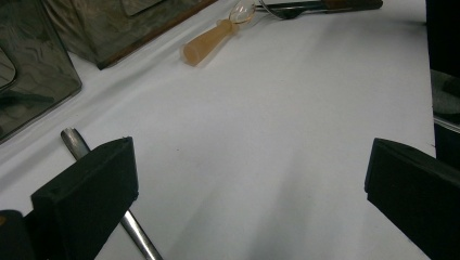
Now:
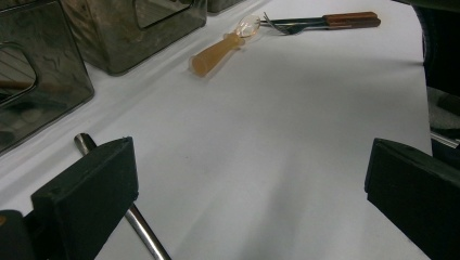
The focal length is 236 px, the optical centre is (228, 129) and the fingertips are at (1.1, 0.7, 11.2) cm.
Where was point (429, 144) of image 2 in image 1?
[432, 138]
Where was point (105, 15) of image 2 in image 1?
[89, 3]
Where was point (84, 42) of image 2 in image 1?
[68, 33]
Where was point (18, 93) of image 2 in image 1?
out of view
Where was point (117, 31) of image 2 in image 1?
[103, 21]
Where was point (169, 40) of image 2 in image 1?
[160, 28]
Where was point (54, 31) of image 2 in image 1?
[35, 21]
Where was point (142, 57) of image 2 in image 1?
[132, 48]
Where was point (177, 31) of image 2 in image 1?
[168, 19]
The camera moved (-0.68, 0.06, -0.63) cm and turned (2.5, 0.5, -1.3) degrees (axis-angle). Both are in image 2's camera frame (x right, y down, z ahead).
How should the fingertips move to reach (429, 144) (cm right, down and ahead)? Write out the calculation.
Same point in image 1: (432, 138)
Lens distortion: small
Without the rotation = (432, 138) rotated by (-2.5, -0.5, 1.3) degrees = (429, 153)
Disparity in y = 153 − 144 = 9 px, too small to triangulate
Depth ≈ 19.9 cm
Right of the camera ≈ 17.1 cm
Down from the camera ≈ 1.3 cm
Offset = (right, down, depth) − fingertips = (17.1, 1.3, 19.9) − (1.1, 0.7, 11.2) = (16.0, 0.6, 8.7) cm
Would closing now pinch that exact spot? no
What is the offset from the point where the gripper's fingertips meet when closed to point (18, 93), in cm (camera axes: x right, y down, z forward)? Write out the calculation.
Same point in image 1: out of view, so can't triangulate
Depth ≈ 14.3 cm
Right of the camera ≈ -12.9 cm
Down from the camera ≈ -2.2 cm
Offset = (right, down, depth) − fingertips = (-12.9, -2.2, 14.3) − (1.1, 0.7, 11.2) = (-14.0, -2.9, 3.1) cm
Would closing now pinch that exact spot? no
